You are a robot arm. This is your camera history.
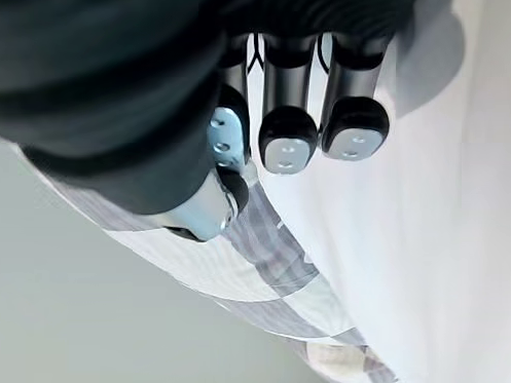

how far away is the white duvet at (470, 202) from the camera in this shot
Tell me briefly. 13.7 cm, roughly.
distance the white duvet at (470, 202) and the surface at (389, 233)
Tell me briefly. Somewhere around 4.7 cm.
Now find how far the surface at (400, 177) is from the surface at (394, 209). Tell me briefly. That's roughly 2.1 cm.
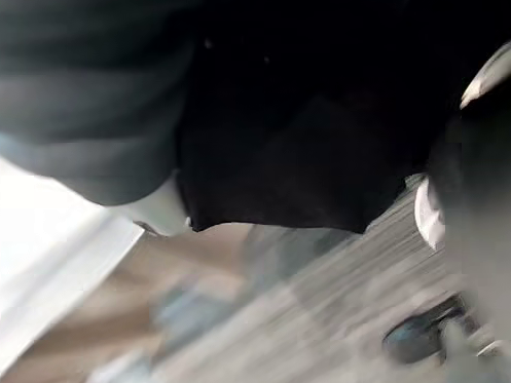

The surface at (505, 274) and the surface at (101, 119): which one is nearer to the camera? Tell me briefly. The surface at (101, 119) is the nearer one.
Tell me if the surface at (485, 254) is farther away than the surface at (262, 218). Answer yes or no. no
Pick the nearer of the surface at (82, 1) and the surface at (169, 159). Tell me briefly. The surface at (82, 1) is closer.
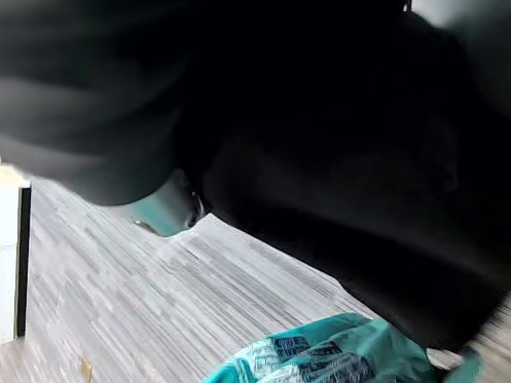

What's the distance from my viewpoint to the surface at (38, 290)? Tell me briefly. Approximately 152.4 cm.
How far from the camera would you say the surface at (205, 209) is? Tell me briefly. 10.0 cm.
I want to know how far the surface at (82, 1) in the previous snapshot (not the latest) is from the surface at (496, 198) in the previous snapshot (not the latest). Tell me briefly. Estimated: 8.6 cm.
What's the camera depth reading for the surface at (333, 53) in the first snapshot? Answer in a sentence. The camera is 8.9 cm from the surface at (333, 53) in the first snapshot.
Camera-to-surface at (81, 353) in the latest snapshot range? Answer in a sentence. The camera is 120.0 cm from the surface at (81, 353) in the latest snapshot.
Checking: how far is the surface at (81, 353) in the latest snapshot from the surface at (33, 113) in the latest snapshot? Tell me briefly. Somewhere around 147.2 cm.
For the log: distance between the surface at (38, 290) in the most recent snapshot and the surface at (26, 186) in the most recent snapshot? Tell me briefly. About 51.7 cm.
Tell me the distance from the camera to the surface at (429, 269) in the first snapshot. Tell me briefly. 17.2 cm, roughly.
